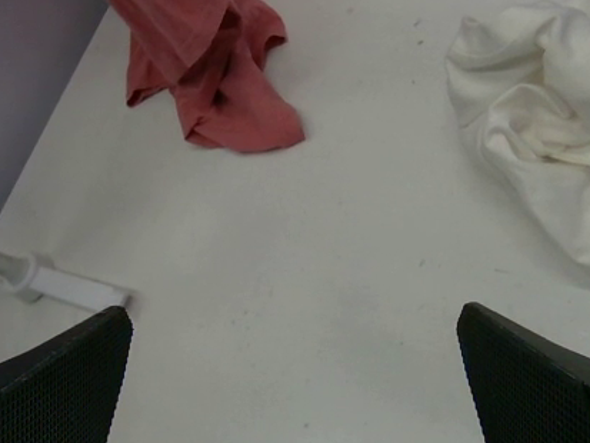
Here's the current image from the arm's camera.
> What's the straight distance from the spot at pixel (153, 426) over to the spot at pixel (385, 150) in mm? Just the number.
336
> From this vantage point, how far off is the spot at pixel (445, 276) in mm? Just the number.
444
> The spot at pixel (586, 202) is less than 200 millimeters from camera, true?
no
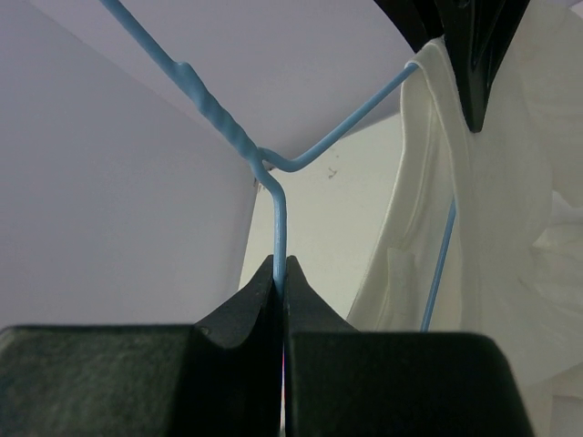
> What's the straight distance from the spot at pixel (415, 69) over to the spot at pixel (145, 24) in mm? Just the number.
732
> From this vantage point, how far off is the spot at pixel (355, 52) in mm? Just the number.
709
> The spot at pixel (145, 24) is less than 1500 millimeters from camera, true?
yes
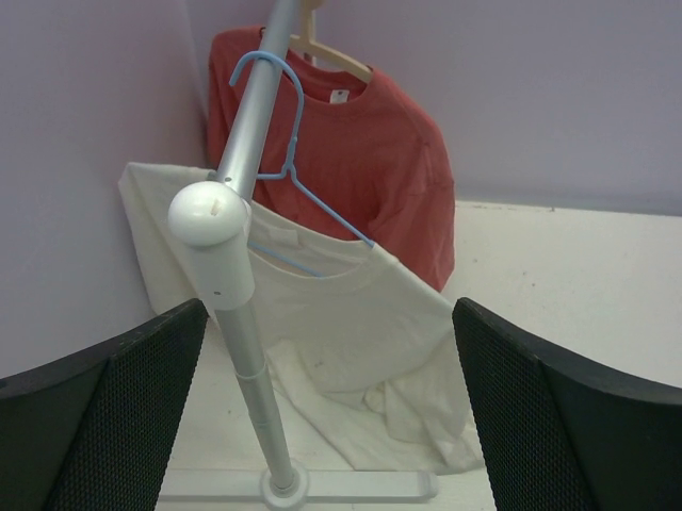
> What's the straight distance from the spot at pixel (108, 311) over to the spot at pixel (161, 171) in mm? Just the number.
191
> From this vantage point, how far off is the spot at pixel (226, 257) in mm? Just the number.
173
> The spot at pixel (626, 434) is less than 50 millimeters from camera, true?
no
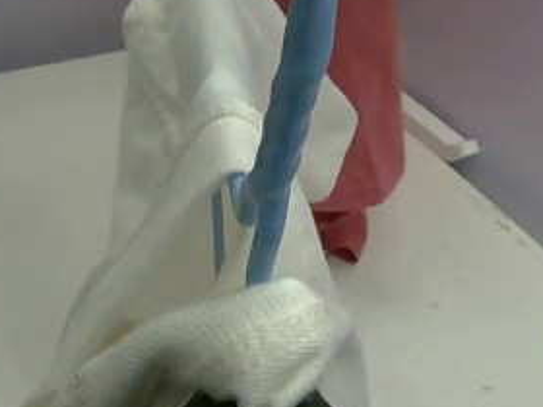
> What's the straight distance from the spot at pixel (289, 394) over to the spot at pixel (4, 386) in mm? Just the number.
481
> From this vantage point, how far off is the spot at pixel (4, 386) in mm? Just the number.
534
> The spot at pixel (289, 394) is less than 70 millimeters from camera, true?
no
